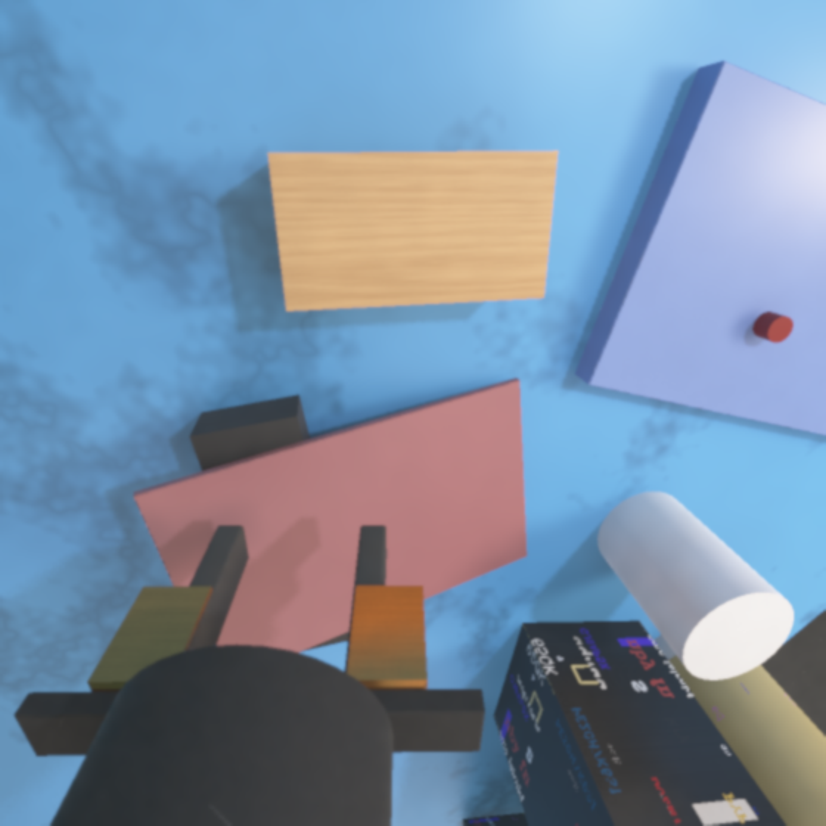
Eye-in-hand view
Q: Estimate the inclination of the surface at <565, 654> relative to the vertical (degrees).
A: around 0°
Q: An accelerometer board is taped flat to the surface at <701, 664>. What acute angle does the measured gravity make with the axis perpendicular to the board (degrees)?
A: around 0°
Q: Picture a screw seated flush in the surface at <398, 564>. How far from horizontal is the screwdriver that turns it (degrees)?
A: around 77°
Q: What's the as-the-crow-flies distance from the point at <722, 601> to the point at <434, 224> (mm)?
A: around 182 mm
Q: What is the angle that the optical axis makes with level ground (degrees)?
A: around 64°
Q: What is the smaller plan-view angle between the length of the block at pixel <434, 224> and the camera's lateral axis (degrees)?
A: around 1°
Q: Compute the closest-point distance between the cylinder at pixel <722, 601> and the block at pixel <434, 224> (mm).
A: around 136 mm
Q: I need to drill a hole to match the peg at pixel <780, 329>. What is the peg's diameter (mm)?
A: around 11 mm
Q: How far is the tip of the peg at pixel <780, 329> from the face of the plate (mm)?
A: around 8 mm
